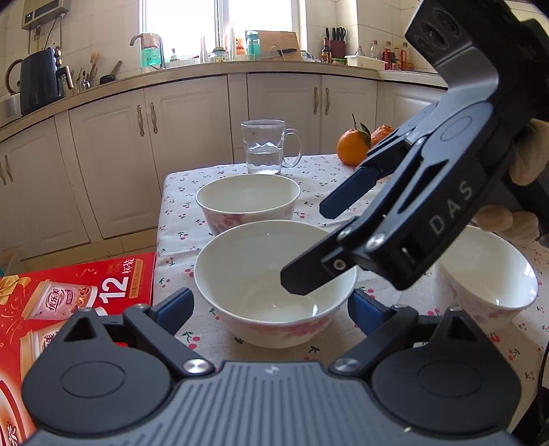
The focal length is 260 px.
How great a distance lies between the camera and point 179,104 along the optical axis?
3.142ft

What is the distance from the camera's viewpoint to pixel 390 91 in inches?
44.14

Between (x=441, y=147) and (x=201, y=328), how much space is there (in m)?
0.191

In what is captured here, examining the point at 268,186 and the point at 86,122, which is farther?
the point at 86,122

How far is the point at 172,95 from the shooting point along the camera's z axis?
92.4cm

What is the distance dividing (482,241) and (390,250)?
0.799 feet

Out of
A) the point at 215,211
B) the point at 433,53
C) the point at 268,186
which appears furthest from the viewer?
the point at 268,186

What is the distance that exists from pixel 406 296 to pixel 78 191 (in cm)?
131.1

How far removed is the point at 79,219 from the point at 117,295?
3.672ft

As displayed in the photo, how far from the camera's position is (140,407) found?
3.9 centimetres

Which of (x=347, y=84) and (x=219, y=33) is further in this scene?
(x=219, y=33)

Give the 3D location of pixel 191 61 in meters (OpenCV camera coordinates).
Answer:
(-0.485, -1.021, 1.250)

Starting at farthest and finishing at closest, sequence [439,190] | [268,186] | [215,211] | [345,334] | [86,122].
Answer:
[86,122]
[268,186]
[215,211]
[345,334]
[439,190]

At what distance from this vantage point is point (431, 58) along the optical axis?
0.106 m

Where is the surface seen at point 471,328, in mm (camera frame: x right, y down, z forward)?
(70, 35, 65)

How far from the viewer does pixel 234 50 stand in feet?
4.088

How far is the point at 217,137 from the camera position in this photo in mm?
1096

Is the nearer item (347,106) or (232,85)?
(232,85)

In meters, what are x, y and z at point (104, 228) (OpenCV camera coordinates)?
(-0.844, -0.010, 1.095)

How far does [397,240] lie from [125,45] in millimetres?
1726

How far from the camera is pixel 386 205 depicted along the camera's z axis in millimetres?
86

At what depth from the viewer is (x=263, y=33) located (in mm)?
1254

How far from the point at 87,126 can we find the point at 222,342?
1153mm
